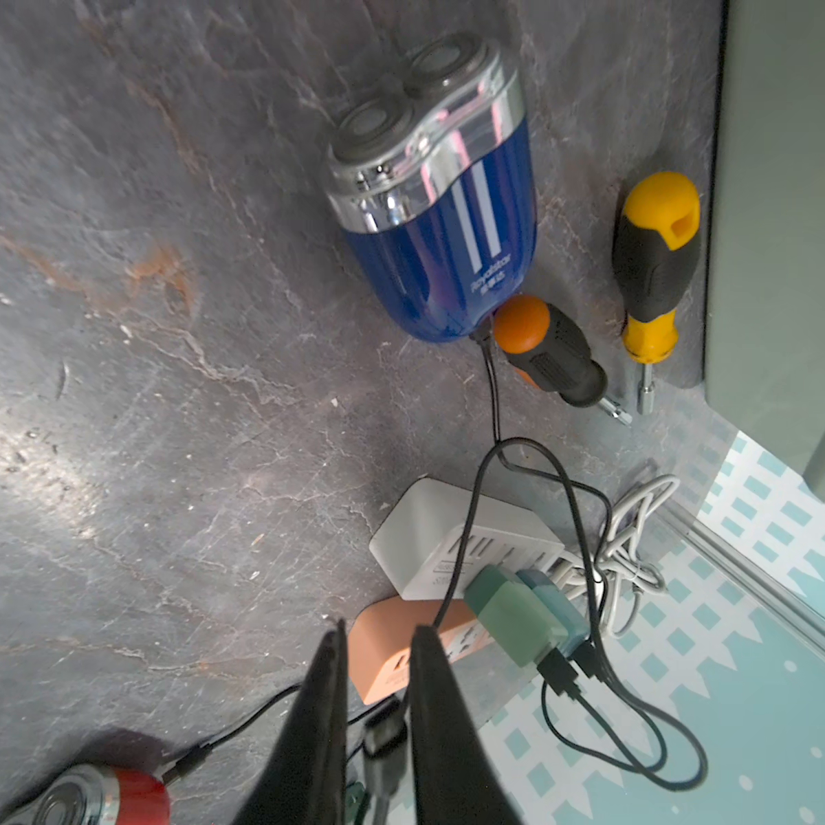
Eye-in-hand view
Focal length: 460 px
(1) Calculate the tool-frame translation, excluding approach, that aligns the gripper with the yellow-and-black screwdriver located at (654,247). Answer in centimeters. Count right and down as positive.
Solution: (+12, -6)
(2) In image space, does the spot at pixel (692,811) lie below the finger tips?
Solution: Yes
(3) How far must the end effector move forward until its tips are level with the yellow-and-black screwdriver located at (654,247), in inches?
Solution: 5
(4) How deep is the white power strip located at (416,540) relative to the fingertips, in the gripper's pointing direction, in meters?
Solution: 0.11
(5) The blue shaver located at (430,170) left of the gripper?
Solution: No
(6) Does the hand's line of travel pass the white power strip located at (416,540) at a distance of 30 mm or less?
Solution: No
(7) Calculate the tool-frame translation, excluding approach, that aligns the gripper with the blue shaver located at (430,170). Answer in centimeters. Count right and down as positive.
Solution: (+1, -8)
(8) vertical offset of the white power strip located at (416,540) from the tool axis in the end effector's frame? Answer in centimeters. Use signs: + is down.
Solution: +7
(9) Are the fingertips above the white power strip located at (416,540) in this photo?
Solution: No
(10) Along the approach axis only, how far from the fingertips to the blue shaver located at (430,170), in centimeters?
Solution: 5
